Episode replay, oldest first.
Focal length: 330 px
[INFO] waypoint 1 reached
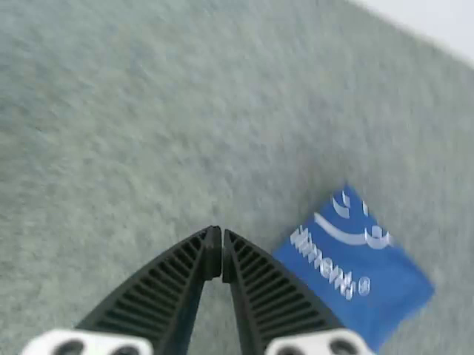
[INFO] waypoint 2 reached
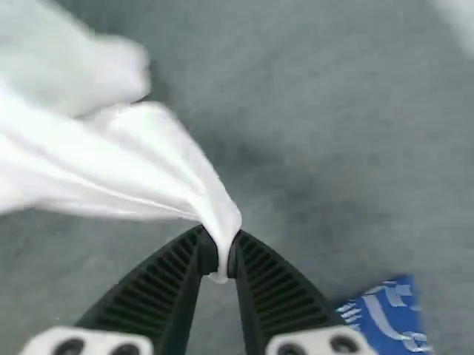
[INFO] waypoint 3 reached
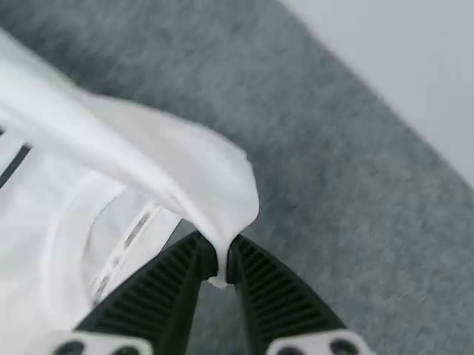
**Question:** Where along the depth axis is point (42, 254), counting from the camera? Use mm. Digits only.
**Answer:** 191

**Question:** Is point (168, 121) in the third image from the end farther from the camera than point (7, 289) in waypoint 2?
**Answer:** yes

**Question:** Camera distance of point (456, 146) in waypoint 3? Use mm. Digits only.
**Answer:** 314

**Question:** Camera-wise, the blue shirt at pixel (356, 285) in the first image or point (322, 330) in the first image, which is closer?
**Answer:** point (322, 330) in the first image

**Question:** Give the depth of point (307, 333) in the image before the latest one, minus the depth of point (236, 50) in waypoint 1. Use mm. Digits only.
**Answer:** -279

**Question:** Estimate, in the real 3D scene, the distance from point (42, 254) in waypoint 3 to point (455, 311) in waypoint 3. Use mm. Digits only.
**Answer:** 370

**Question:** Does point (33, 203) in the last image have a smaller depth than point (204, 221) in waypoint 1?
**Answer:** yes

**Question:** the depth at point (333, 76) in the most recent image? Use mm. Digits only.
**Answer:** 295

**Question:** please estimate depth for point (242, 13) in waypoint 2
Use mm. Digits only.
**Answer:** 293

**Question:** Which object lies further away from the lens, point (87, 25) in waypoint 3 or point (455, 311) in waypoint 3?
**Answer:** point (455, 311) in waypoint 3

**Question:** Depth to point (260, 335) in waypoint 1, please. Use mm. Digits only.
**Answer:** 80

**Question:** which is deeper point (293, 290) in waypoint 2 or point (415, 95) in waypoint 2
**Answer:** point (415, 95) in waypoint 2

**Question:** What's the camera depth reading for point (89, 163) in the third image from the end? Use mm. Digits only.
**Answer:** 302

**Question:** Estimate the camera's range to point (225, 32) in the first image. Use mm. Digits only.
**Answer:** 355

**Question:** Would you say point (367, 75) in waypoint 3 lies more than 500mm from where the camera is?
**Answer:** no

